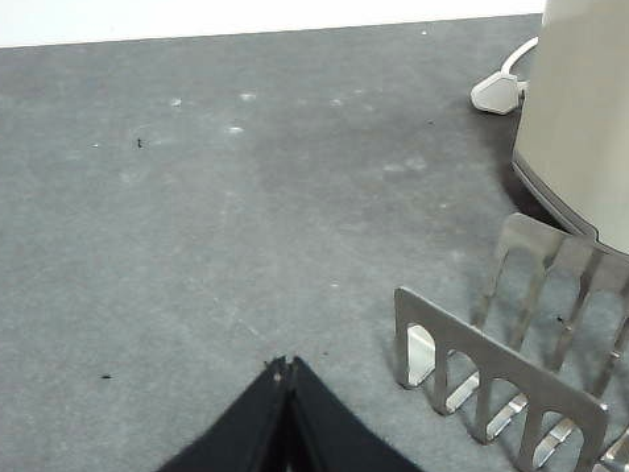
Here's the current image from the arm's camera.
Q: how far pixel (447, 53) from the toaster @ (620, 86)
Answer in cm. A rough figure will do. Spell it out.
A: thirty-seven centimetres
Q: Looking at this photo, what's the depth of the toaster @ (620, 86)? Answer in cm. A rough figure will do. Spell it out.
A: twenty-eight centimetres
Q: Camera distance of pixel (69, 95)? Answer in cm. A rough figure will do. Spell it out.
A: fifty-four centimetres
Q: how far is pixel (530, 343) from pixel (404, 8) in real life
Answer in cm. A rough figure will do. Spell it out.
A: fifty-five centimetres
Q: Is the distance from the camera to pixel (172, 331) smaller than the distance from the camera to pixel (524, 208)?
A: yep
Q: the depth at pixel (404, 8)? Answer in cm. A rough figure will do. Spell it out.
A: seventy-three centimetres
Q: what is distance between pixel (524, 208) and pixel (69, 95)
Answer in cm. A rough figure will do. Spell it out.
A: forty centimetres
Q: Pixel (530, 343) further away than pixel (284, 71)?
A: nope
